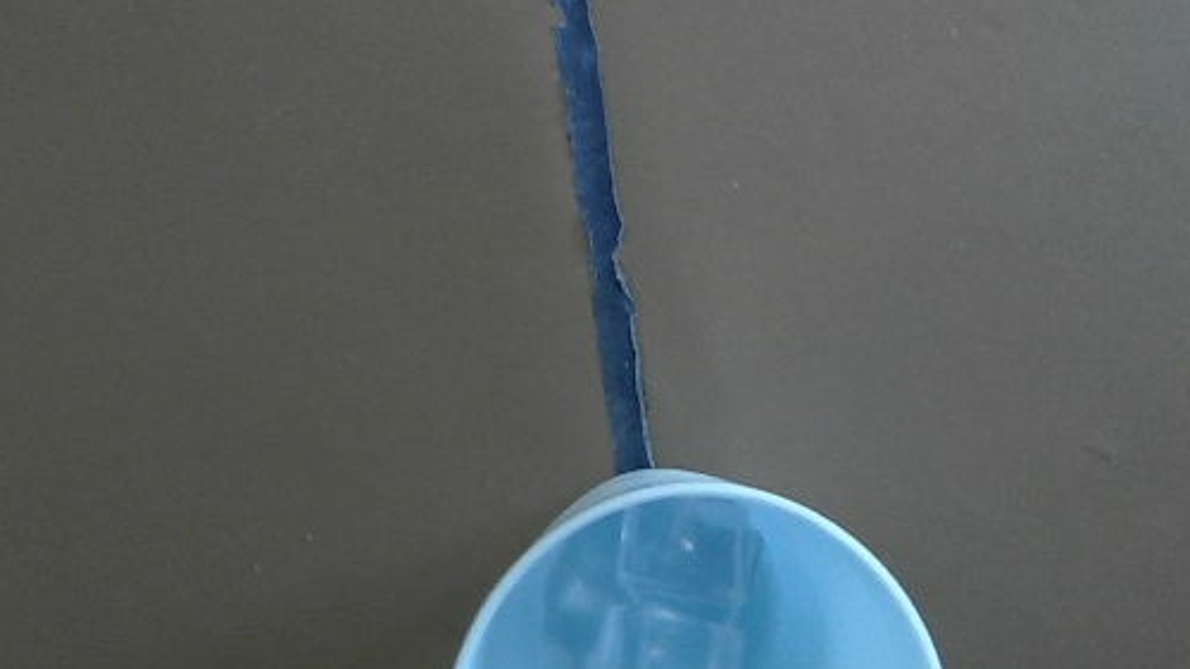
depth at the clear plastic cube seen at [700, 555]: 24.3 cm
